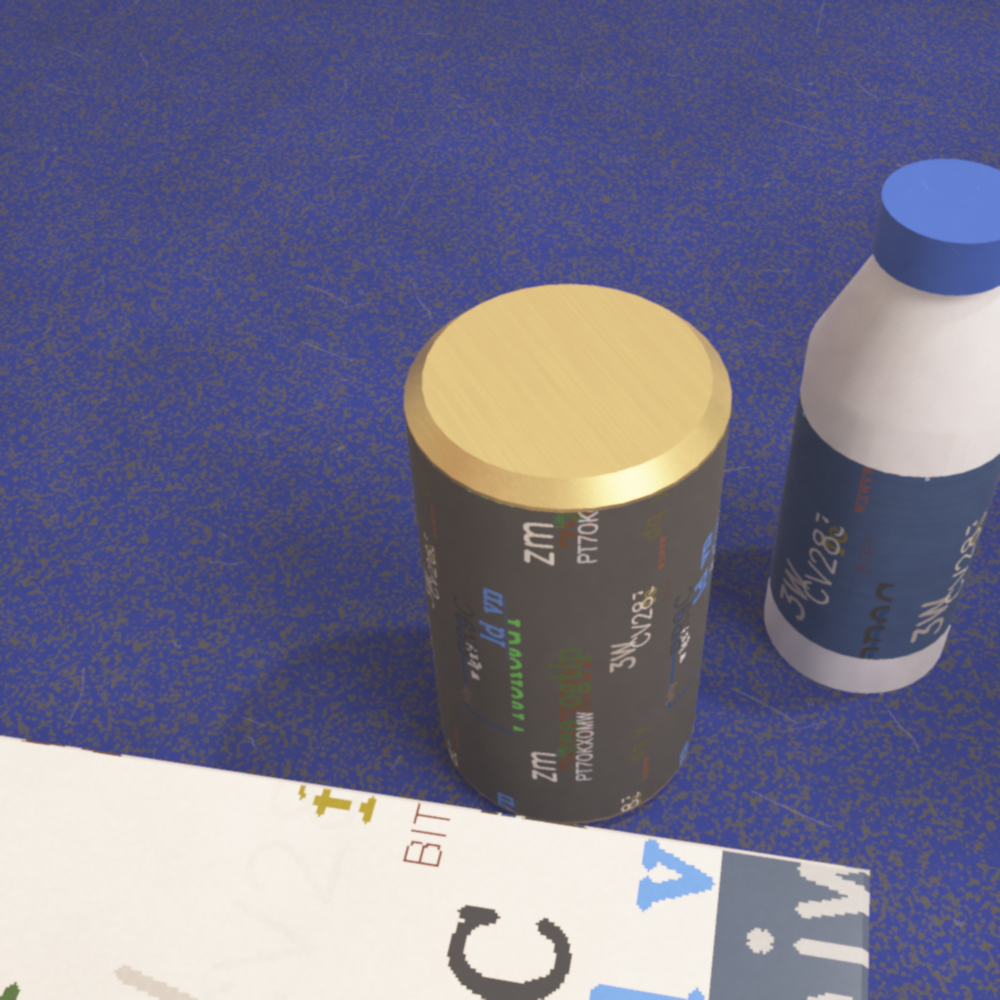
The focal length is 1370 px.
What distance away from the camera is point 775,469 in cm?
42.3

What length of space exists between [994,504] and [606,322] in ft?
0.596

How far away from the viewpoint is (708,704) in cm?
36.5

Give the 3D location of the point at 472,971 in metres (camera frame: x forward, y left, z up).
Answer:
(0.148, 0.003, -0.051)

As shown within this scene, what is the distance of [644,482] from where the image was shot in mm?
256

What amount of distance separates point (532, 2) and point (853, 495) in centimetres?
39.7

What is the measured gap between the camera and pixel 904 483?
1.007 feet

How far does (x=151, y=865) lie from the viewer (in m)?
0.158

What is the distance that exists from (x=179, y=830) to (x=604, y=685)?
14.8 centimetres

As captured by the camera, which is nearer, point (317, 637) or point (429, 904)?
point (429, 904)

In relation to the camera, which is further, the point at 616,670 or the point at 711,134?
the point at 711,134

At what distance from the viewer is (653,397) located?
0.268m

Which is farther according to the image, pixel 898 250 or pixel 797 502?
pixel 797 502

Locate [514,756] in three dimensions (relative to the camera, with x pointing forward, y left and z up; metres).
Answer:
(0.320, -0.003, -0.060)

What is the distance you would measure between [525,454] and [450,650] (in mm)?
67

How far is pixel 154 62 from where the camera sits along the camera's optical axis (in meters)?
0.609

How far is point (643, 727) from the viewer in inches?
12.38
